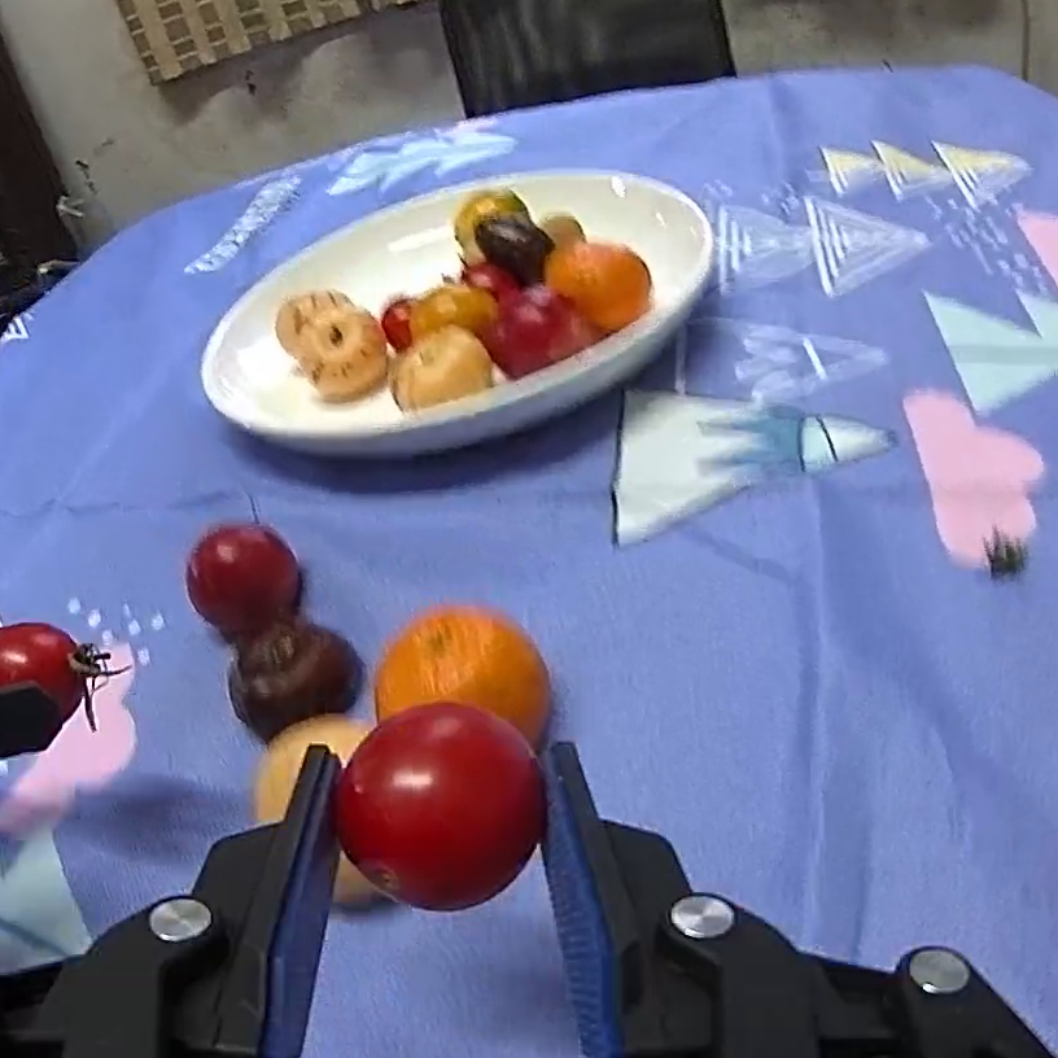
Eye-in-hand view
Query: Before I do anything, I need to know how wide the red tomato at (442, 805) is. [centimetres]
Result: 2.9 cm
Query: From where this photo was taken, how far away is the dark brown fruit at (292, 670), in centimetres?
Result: 23.6 cm
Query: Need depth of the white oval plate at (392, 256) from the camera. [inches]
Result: 17.9 in
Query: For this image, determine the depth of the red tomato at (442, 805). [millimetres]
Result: 104 mm
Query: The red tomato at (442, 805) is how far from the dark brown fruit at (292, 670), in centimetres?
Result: 13.9 cm
